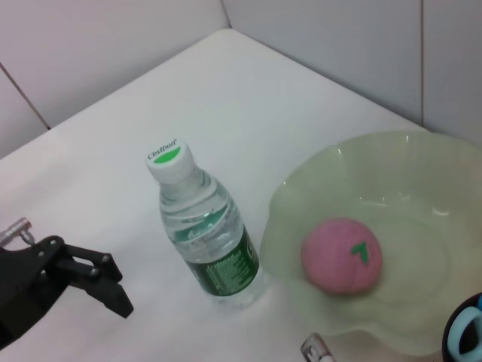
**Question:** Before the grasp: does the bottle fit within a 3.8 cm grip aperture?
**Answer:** No

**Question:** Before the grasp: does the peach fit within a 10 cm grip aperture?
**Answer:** Yes

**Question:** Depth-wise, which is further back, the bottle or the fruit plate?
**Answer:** The fruit plate

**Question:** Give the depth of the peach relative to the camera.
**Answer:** 36.6 cm

